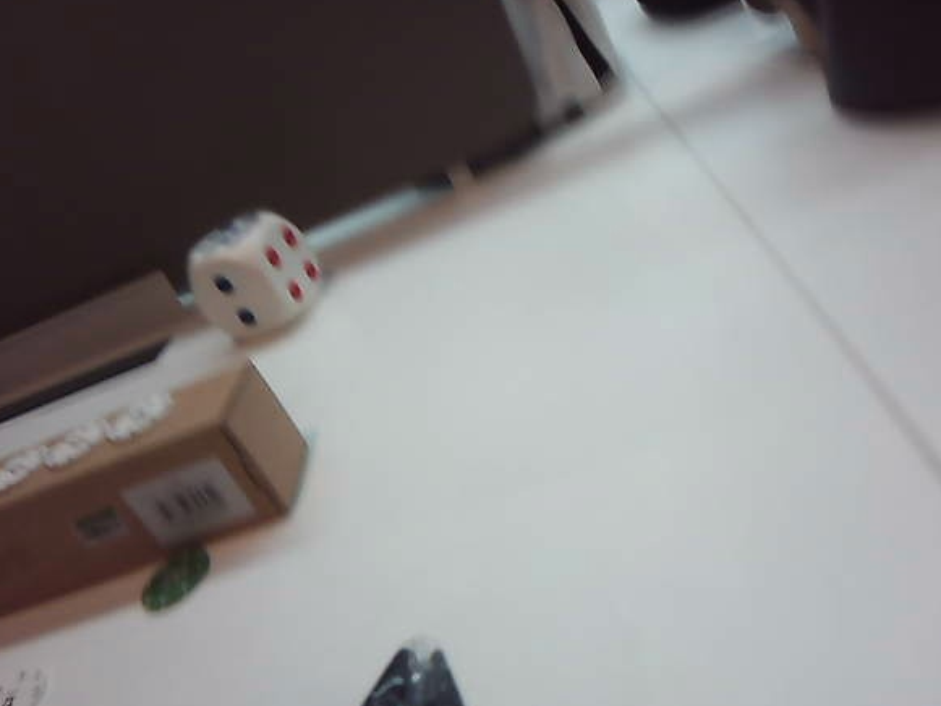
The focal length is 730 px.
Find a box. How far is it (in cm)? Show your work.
Pixel: (214, 468)
Edges: (100, 444), (145, 564)
Size in the image = sqrt((145 - 100)^2 + (564 - 444)^2) = 128 px
Actual size: about 7.2 cm
Distance from the camera = focal length * actual size / size in the image = 730 * 7.2 / 128 = 41.1 cm
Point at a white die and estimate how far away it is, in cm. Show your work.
Pixel: (255, 274)
Edges: (200, 307), (304, 245)
Size in the image = sqrt((304 - 200)^2 + (307 - 245)^2) = 121 px
Actual size: about 10.3 cm
Distance from the camera = focal length * actual size / size in the image = 730 * 10.3 / 121 = 62.1 cm
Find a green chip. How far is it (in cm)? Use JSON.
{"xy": [185, 569], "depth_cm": 39.8}
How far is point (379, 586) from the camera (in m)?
0.327
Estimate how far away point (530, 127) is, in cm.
72.8
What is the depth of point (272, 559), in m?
0.376
